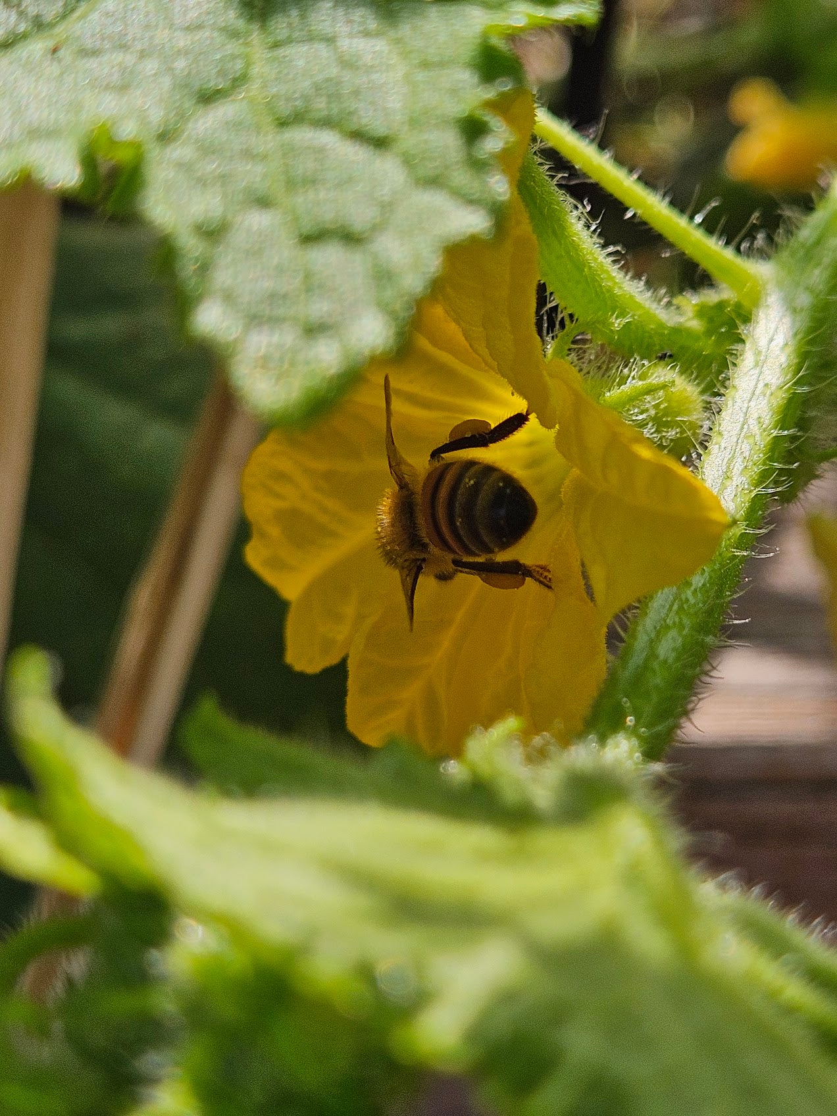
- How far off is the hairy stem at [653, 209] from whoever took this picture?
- Estimated at 14.5 cm.
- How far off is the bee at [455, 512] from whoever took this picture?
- Estimated at 15.9 cm.
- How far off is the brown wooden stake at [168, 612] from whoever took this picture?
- Estimated at 19.4 cm.
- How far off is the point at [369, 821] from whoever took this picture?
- Estimated at 10.1 cm.
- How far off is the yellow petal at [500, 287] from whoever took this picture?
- Estimated at 13.1 cm.
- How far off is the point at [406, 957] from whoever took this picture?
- Estimated at 9.5 cm.
